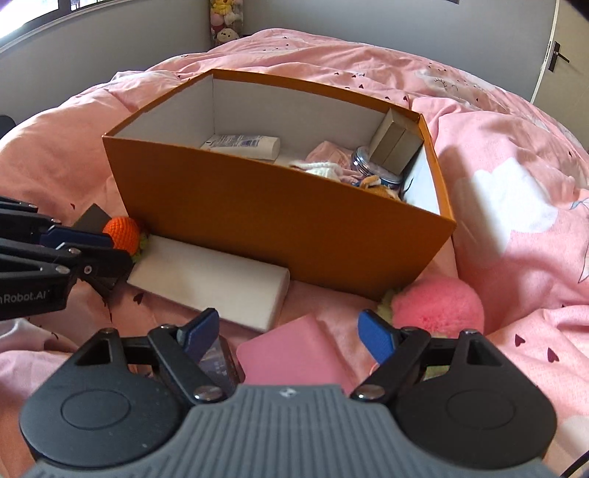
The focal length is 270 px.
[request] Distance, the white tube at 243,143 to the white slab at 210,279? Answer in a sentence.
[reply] The real-world distance between the white tube at 243,143 and the white slab at 210,279 is approximately 21.1 centimetres.
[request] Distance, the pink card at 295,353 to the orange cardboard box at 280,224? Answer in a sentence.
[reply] The real-world distance between the pink card at 295,353 and the orange cardboard box at 280,224 is approximately 10.0 centimetres.
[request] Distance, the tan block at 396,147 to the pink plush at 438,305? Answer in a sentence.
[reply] The real-world distance between the tan block at 396,147 and the pink plush at 438,305 is approximately 18.8 centimetres.
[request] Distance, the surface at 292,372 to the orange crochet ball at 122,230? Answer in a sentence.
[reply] The real-world distance between the surface at 292,372 and the orange crochet ball at 122,230 is approximately 19.6 centimetres.
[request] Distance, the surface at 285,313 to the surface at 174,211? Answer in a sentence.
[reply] The real-world distance between the surface at 285,313 and the surface at 174,211 is approximately 13.5 centimetres.
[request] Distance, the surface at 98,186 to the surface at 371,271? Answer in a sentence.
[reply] The real-world distance between the surface at 98,186 and the surface at 371,271 is approximately 34.5 centimetres.
